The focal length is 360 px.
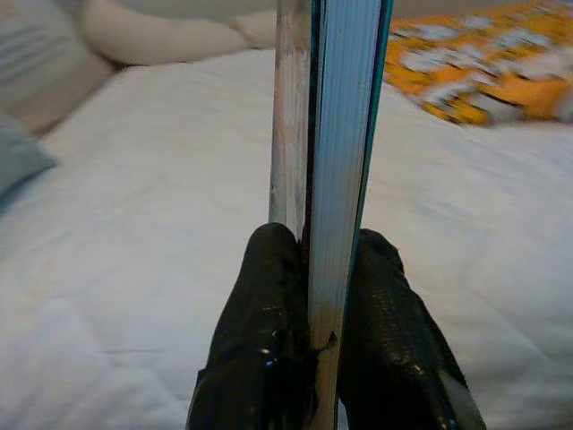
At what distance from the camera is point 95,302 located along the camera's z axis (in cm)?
34.9

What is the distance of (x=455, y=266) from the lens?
351mm

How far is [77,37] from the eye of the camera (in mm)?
992

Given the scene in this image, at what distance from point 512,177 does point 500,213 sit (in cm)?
8.1

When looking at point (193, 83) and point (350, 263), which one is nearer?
point (350, 263)

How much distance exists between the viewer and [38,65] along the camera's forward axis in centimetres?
81.2

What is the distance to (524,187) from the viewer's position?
0.436 meters

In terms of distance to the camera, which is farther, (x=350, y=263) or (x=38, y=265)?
(x=38, y=265)

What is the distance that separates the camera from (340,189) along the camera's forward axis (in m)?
0.064

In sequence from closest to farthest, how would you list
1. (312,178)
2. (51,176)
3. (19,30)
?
(312,178), (51,176), (19,30)

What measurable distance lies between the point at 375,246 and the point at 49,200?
0.557 m

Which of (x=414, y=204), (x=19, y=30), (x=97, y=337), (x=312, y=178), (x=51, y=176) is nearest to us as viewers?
(x=312, y=178)

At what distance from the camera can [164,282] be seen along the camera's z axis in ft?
1.187

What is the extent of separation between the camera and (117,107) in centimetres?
83.9

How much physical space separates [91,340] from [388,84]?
703 mm

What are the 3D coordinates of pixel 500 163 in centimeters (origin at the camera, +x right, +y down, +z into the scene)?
(28.1, -6.5, 48.1)

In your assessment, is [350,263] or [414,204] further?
[414,204]

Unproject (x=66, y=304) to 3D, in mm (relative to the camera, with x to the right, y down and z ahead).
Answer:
(-213, 88, 349)

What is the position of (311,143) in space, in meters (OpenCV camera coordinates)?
(0.004, -0.012, 0.063)

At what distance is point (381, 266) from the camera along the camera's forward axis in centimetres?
7.1

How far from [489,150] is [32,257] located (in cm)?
59.4

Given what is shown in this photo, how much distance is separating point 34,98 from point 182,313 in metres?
0.728

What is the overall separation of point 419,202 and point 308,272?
0.395 m
